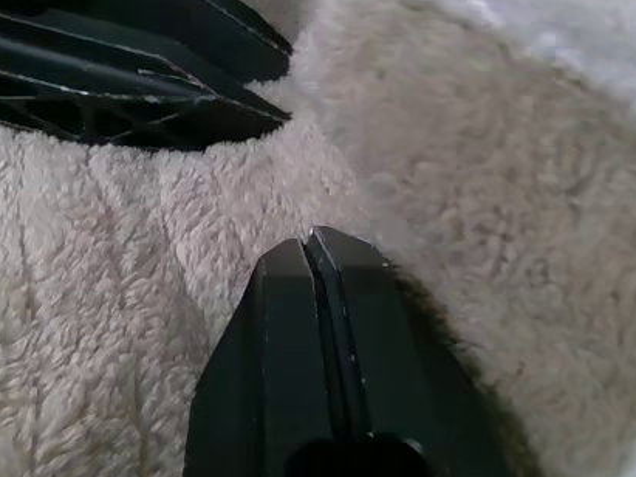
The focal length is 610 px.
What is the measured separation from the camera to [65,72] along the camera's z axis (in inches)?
3.96

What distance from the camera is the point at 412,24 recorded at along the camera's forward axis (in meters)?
0.091

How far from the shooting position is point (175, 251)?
95 mm

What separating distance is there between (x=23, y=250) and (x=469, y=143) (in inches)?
2.59

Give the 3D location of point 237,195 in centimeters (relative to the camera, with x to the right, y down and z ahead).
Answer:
(-1.3, -0.7, 10.2)

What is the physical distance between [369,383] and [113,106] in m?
0.068

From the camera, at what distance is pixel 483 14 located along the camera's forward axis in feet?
0.252

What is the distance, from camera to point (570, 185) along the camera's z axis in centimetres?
7.0

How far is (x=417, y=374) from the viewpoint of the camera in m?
0.065

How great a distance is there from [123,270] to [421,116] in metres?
0.049

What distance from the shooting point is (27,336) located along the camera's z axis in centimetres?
7.7

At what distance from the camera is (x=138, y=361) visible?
77 millimetres

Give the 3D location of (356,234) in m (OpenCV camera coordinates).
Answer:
(0.005, -0.001, 0.089)

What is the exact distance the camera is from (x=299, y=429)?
0.194 ft

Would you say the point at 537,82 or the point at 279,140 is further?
the point at 279,140

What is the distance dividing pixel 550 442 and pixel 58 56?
0.306 ft

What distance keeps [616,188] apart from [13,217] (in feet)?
0.277

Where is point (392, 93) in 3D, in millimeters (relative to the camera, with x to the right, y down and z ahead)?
(11, -21, 91)

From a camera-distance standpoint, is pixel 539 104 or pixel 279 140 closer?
pixel 539 104

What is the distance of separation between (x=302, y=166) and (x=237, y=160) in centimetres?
1.1
